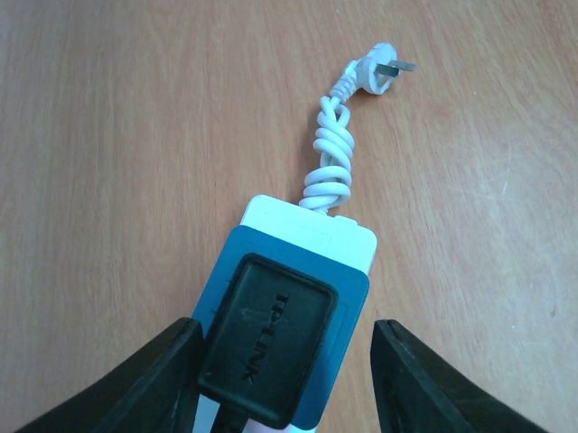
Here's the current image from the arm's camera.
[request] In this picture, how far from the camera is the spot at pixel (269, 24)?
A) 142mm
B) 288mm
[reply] B
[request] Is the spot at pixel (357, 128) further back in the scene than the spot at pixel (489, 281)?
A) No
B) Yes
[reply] B
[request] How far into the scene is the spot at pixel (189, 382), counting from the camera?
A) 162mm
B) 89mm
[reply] B
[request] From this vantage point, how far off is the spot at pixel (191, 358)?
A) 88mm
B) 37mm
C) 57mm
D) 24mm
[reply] A
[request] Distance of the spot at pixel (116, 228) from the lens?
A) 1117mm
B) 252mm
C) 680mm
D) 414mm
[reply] B
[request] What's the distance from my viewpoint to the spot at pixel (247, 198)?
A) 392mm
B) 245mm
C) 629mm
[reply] B
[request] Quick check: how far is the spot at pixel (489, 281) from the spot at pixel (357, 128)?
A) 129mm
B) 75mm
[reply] A
